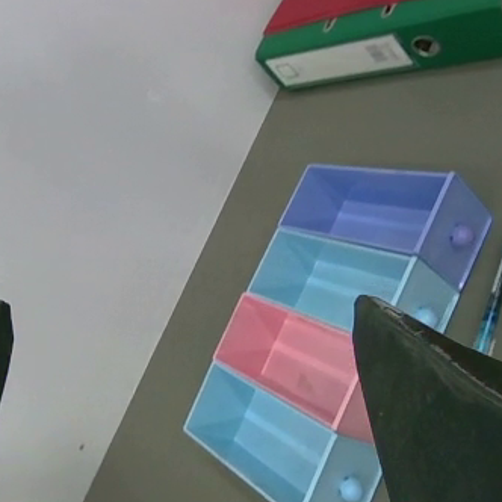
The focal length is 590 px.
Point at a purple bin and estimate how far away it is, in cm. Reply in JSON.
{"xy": [401, 223], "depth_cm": 56.4}
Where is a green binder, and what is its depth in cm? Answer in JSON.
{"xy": [486, 21], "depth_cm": 52.8}
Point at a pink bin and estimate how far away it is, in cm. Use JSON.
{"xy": [300, 359], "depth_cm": 59.0}
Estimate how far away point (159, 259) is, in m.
0.763
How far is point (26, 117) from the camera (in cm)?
64.2
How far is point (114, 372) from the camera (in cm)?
75.4
